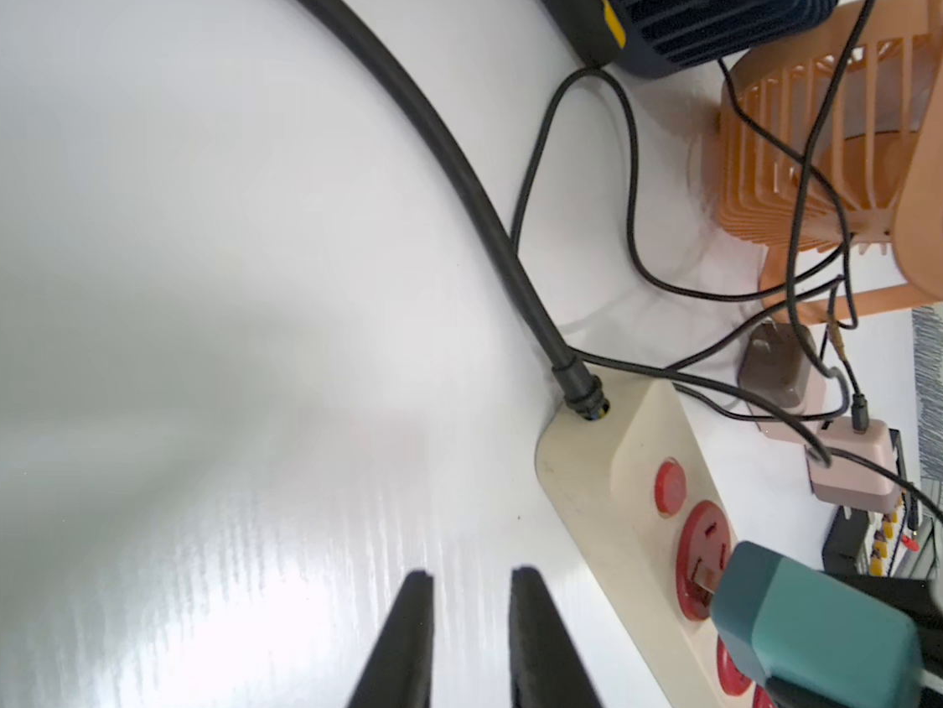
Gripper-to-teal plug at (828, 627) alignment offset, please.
9.4 cm to the right, 5.6 cm down
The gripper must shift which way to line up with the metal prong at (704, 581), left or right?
right
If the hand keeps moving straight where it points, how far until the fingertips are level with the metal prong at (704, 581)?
6.2 cm
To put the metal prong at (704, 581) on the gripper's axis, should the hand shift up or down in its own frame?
down
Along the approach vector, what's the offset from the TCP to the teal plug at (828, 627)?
3.2 cm
